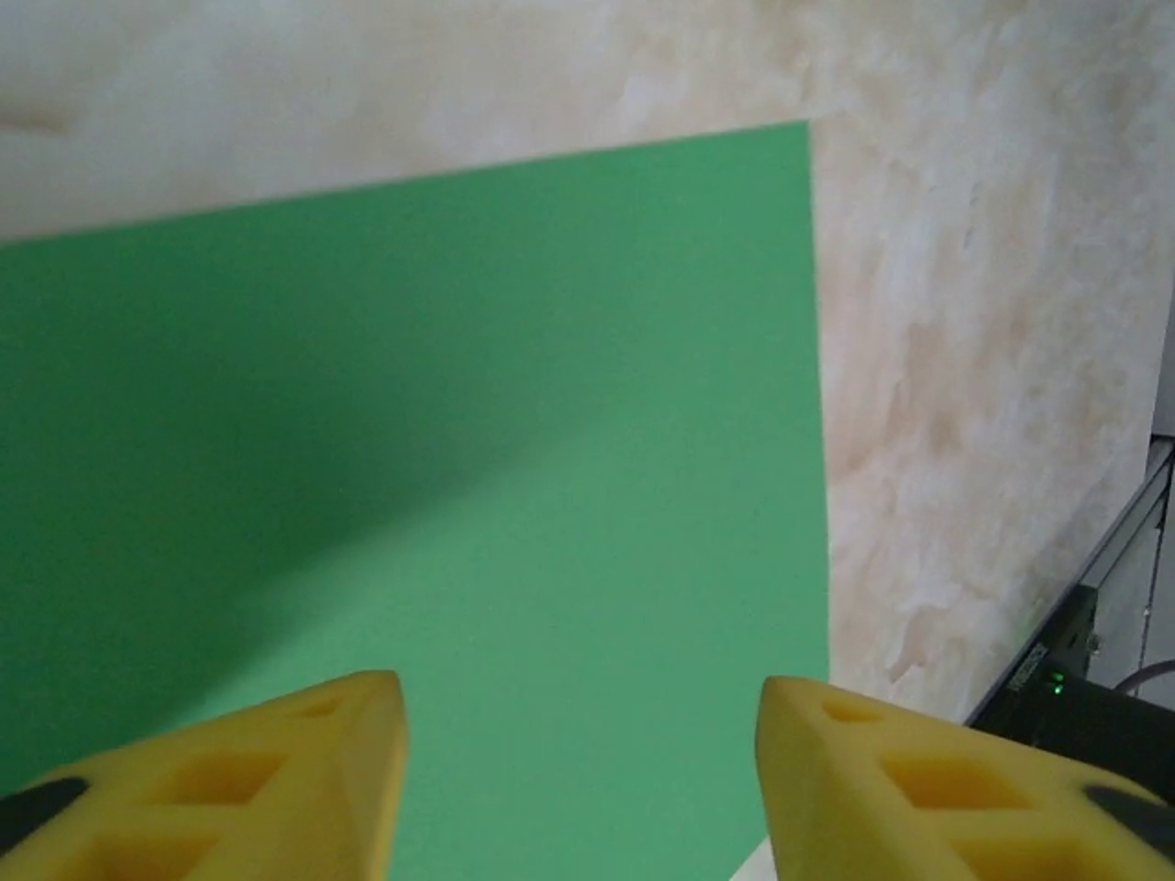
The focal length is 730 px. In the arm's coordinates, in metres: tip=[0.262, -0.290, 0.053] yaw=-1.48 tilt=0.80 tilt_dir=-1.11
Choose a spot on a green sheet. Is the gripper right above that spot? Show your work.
Green sheet: at (470, 432)
Where the gripper would land: (426, 620)
Gap right in the picture ≈ 0.010 m
Gap up in the picture ≈ 0.030 m
Picture right, in the arm's axes = (cos(yaw), sin(yaw)) = (cos(-1.48), sin(-1.48)) = (0.091, -0.996)
Picture up, in the arm's axes = (-sin(yaw), cos(yaw)) = (0.996, 0.091)
Move = gap right · picture right + gap up · picture up = 0.010 · (0.091, -0.996) + 0.030 · (0.996, 0.091) = (0.031, -0.007) m
Target = tip + move = (0.262, -0.290) + (0.031, -0.007) = (0.293, -0.297) m
Length of the move = √(0.031² + (-0.007)²) = 0.032 m
Lined up (within 0.02 m)? 0.032 ≥ 0.02, so no
